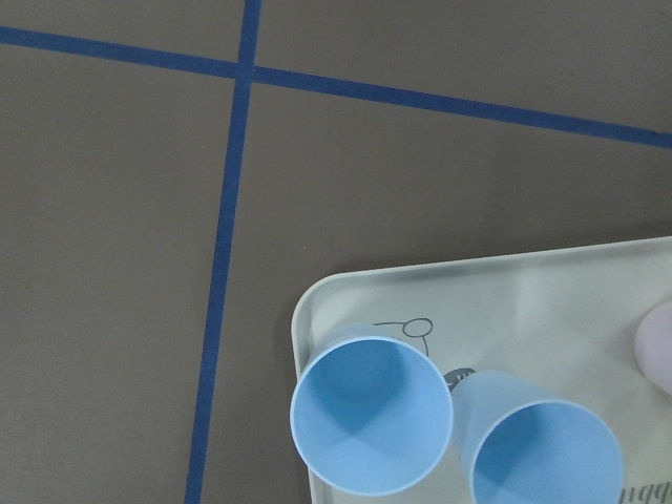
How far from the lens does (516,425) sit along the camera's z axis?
0.31m

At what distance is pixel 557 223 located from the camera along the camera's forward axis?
312 millimetres

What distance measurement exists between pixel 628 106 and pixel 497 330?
16.6cm

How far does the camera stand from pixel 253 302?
0.30m

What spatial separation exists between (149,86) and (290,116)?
0.282ft

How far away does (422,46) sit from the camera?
0.30 m

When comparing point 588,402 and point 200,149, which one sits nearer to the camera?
point 200,149

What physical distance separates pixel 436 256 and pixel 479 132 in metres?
0.08

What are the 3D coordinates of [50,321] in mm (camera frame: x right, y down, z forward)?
(-176, 41, 300)

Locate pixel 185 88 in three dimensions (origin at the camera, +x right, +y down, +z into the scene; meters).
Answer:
(-0.091, -0.100, 0.295)

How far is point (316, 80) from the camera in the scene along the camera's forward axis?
0.980ft

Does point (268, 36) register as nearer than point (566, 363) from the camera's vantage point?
Yes

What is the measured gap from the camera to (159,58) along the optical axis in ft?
0.96

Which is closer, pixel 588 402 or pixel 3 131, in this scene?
pixel 3 131

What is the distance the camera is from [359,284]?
1.003 ft

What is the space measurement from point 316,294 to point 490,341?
0.12 metres

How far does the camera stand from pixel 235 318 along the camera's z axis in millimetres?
306

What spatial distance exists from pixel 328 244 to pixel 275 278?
1.55 inches

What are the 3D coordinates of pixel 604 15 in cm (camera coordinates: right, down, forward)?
(16.9, -15.1, 30.6)

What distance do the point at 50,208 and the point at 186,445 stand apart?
169 millimetres

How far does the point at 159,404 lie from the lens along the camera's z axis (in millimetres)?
306
